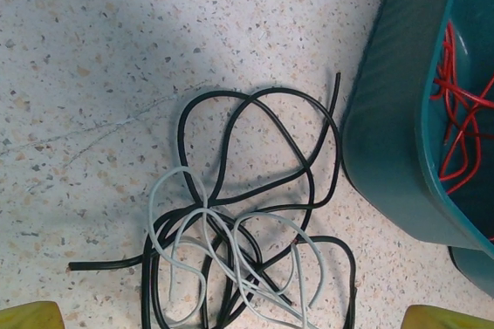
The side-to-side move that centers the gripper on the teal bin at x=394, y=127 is 0.092 meters right.
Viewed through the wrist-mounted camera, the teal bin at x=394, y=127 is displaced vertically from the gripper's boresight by 0.021 meters up.
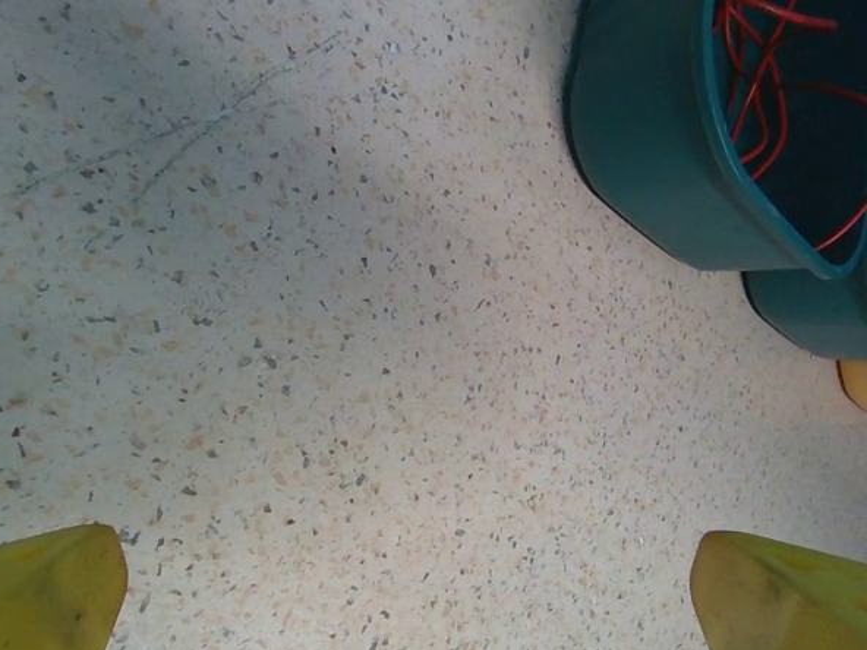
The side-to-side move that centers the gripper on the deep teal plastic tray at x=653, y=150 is 0.089 meters right.
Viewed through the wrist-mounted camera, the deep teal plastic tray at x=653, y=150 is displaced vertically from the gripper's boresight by 0.044 meters up.
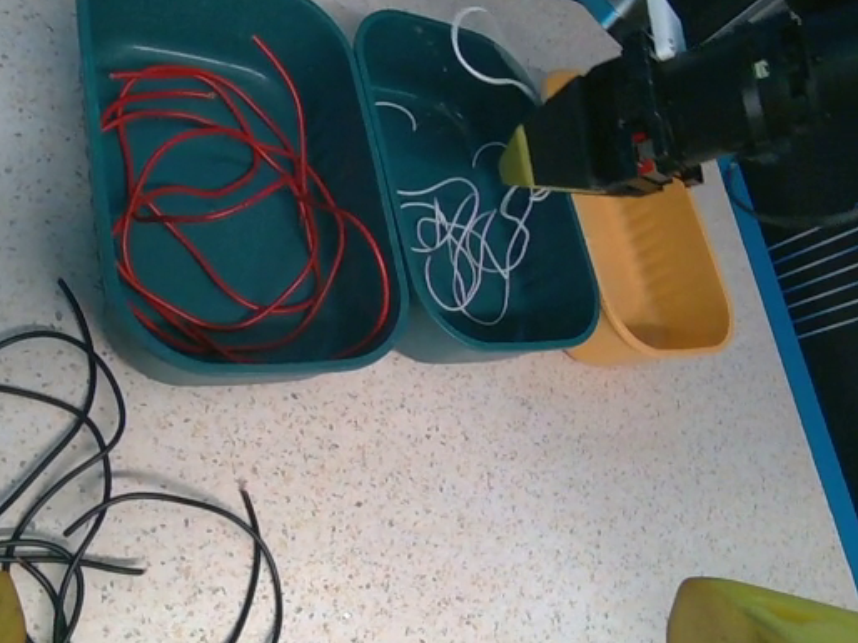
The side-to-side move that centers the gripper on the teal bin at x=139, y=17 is 0.122 meters left.
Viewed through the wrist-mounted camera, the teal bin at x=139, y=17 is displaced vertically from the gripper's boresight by 0.086 meters up.
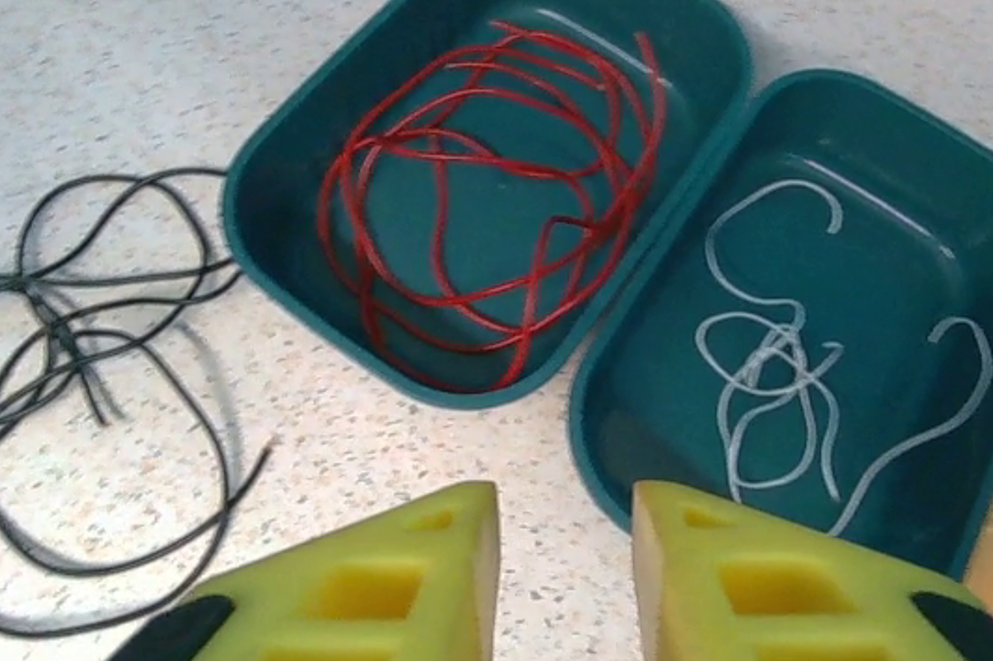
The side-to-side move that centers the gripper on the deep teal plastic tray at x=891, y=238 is 0.179 meters right.
